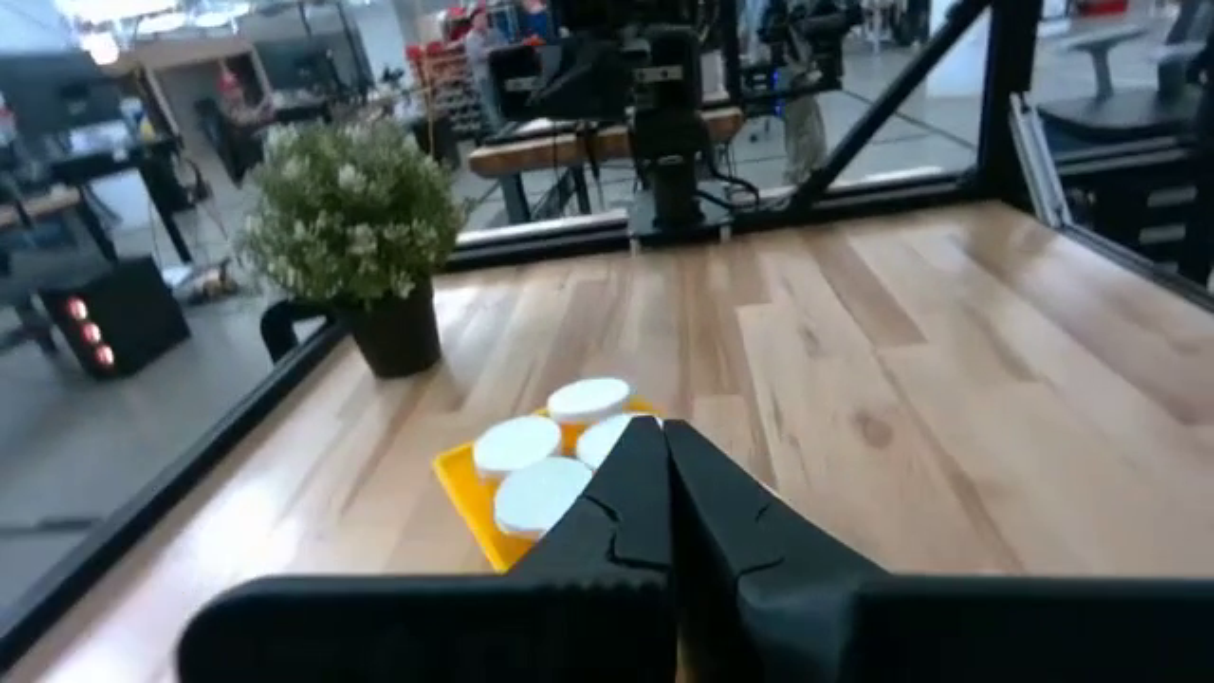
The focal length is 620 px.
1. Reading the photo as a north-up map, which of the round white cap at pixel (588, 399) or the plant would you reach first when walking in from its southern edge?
The round white cap.
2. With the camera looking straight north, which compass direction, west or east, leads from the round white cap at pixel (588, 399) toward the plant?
West.
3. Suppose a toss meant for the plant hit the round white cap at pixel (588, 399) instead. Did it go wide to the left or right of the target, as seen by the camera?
Right.
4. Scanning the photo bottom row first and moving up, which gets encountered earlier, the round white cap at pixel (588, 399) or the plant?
The round white cap.
